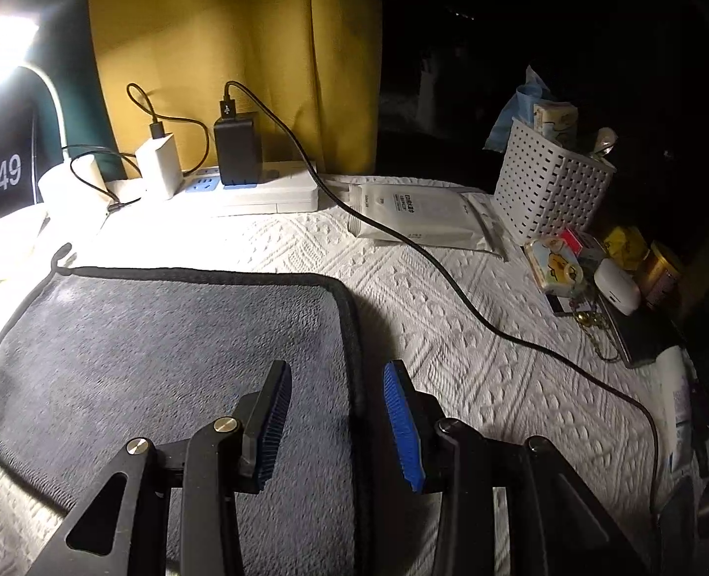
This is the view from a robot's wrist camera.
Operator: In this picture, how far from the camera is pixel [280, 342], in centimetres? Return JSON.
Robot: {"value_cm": 17.6}
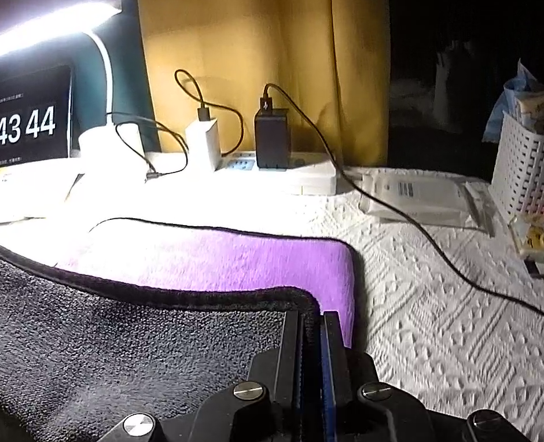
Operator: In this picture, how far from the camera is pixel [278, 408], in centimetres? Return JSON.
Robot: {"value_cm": 7.4}
